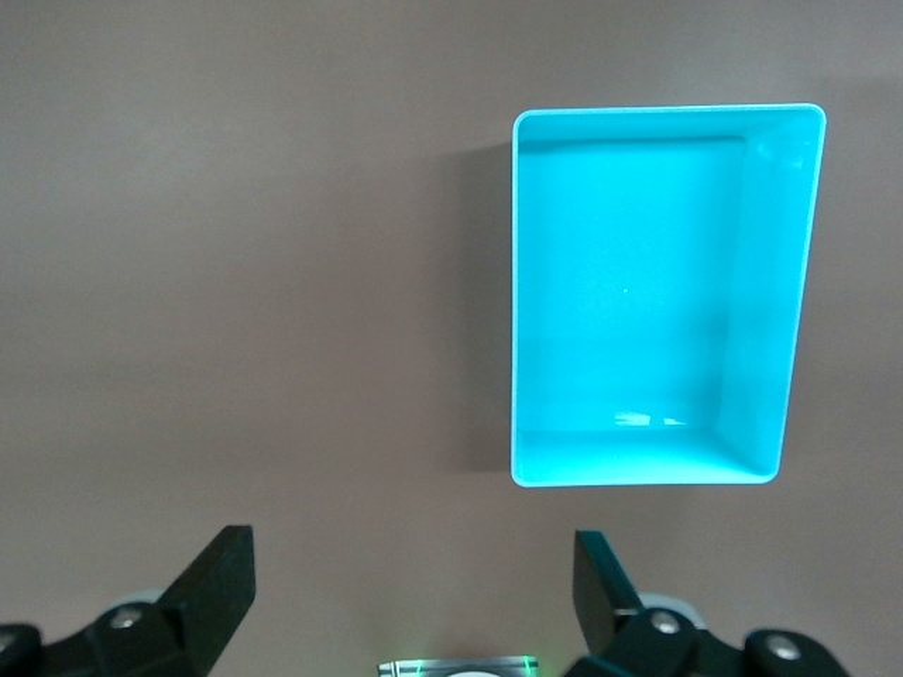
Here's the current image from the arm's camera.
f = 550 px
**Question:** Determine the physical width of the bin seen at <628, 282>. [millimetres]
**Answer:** Something like 255 mm.

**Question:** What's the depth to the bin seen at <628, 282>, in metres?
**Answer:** Maybe 0.552 m.

